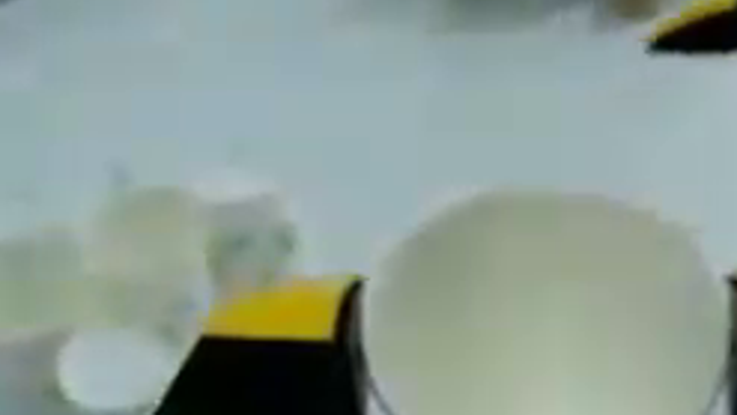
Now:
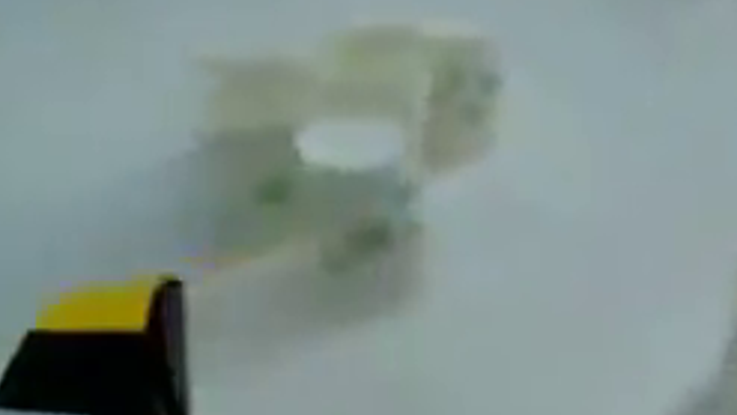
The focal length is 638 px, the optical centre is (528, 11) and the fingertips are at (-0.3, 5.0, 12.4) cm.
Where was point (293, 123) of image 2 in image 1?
[59, 325]
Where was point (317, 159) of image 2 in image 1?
[72, 388]
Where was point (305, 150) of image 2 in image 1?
[62, 374]
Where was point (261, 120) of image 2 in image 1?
[27, 323]
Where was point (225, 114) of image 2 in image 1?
out of view
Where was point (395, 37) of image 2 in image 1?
[168, 199]
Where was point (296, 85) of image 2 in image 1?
[66, 267]
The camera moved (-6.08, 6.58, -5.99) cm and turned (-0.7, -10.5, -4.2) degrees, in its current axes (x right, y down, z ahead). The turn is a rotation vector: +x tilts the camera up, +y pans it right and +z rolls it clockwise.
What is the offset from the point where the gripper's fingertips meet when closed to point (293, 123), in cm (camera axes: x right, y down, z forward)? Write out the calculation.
In image 1: (59, 325)
Lens distortion: too large to triangulate
Estimated depth ≈ 29.6 cm
Right of the camera ≈ -11.6 cm
Down from the camera ≈ 5.5 cm
From the fingertips = (right, down, depth) - fingertips = (-11.6, 5.5, 29.6) - (-0.3, 5.0, 12.4) = (-11.3, 0.5, 17.2) cm
If I closed now, would that point be between the fingertips? no
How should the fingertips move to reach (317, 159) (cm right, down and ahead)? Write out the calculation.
In image 1: (72, 388)
Lens distortion: too large to triangulate
Estimated depth ≈ 25.7 cm
Right of the camera ≈ -9.0 cm
Down from the camera ≈ 6.3 cm
From the fingertips = (right, down, depth) - fingertips = (-9.0, 6.3, 25.7) - (-0.3, 5.0, 12.4) = (-8.7, 1.3, 13.3) cm
If I closed now, would that point be between the fingertips? no
